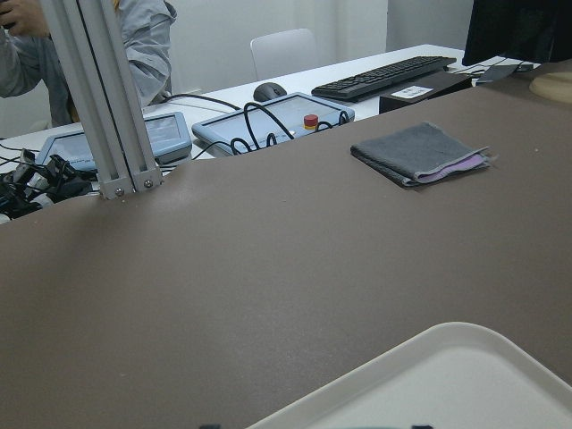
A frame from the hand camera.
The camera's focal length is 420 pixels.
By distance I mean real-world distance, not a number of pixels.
How far is it from point (96, 345) over to point (154, 110)? Round it. Don't use digits. -> Ninety-three centimetres.
point (484, 97) vs point (215, 254), which is further away -> Point (484, 97).
How far back from the lens is point (373, 211)? Round it. Don't use digits. -> Forty-two centimetres.
How much farther away does point (154, 110) sit than point (96, 345)? Round it. Don't use digits. -> Eighty-two centimetres.
Which of these two is further from the camera: point (539, 164), point (487, 325)? -> Point (539, 164).
